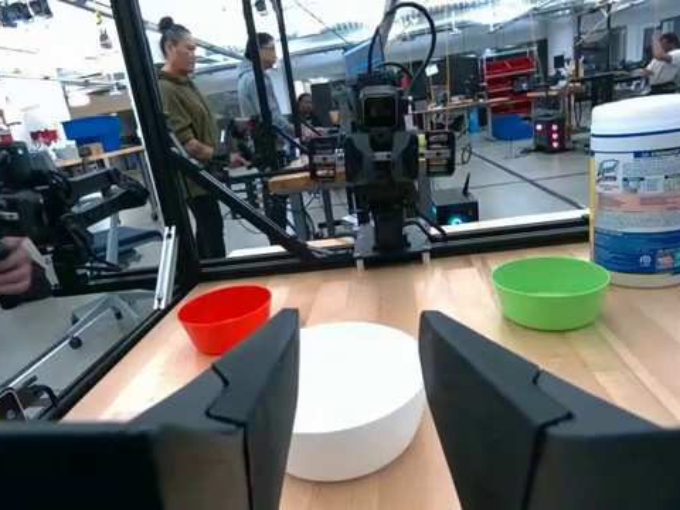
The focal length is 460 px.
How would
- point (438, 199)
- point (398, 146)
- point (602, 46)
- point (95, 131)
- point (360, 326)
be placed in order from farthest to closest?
point (602, 46) → point (95, 131) → point (438, 199) → point (398, 146) → point (360, 326)

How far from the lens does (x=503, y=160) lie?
534.4 cm

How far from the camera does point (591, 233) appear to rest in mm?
600

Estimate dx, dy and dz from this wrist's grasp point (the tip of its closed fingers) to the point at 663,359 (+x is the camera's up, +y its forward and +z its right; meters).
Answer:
(-0.075, 0.313, 0.285)

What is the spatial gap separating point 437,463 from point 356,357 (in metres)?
0.11

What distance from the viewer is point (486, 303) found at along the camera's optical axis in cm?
57.5

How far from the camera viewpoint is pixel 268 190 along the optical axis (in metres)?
2.05

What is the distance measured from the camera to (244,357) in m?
0.08

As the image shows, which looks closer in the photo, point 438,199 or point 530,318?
point 530,318

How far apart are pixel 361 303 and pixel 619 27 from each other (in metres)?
5.60

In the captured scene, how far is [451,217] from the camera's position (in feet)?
8.59

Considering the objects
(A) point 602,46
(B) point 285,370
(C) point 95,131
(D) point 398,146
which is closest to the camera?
(B) point 285,370

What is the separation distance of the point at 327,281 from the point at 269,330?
2.088 ft

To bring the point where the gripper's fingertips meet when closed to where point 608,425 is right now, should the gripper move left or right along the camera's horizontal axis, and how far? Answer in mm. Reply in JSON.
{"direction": "right", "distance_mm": 28}

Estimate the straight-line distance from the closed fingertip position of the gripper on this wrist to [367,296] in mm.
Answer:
543

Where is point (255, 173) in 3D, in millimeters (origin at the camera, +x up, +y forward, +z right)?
(385, 2161, -400)

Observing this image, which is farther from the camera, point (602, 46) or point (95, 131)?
point (602, 46)

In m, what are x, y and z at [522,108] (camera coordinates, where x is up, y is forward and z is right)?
(1.700, 5.388, 2.106)

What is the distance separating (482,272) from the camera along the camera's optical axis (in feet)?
2.20

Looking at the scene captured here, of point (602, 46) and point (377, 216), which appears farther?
point (602, 46)

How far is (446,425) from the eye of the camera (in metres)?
0.09

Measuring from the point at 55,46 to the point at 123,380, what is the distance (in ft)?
16.34

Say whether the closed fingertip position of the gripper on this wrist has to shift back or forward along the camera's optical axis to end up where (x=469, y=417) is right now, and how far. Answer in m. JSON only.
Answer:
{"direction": "back", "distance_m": 0.030}

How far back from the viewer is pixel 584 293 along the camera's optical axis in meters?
0.47

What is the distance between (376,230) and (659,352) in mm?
432

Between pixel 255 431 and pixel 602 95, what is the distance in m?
5.92

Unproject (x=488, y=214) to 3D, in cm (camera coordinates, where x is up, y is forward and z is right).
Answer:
(31.5, 363.1, 115.2)
